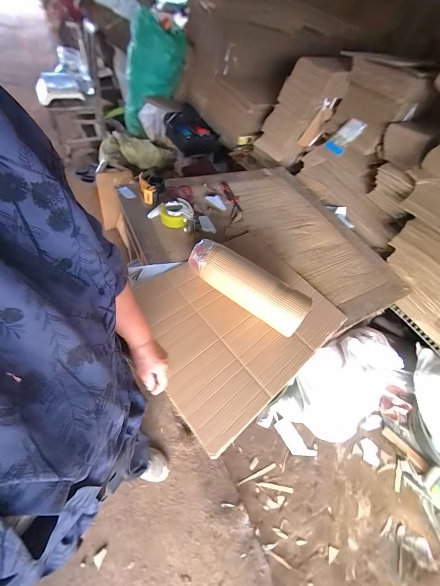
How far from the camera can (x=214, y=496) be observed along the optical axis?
951mm

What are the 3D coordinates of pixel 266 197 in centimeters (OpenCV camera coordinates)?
(22.6, -46.8, 116.9)

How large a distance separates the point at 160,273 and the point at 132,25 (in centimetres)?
166.6

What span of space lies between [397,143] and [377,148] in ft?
0.275

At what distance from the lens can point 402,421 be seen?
115.3 centimetres

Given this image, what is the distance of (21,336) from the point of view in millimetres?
157

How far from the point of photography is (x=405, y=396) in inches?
45.71

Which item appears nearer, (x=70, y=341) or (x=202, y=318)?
(x=70, y=341)

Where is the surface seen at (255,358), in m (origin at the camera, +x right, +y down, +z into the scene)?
(0.105, 0.195, 0.711)

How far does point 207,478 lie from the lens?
0.982 m

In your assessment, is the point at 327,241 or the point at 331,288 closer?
the point at 331,288

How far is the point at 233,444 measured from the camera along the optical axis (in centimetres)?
109.2

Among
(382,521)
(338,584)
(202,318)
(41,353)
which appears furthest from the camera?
(382,521)

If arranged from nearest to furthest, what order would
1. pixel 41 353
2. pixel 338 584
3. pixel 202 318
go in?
1. pixel 41 353
2. pixel 202 318
3. pixel 338 584

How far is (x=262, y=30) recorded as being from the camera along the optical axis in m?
1.131

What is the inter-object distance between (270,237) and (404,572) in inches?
53.69

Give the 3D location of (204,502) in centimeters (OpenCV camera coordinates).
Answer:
(-6.3, 82.3, 94.1)

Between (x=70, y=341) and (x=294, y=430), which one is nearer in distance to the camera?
(x=70, y=341)

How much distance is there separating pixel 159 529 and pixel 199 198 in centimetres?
134.5

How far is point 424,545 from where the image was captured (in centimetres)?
93.1

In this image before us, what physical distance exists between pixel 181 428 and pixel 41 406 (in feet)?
3.471

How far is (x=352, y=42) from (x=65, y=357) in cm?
160.6

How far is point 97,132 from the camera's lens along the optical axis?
2.022m
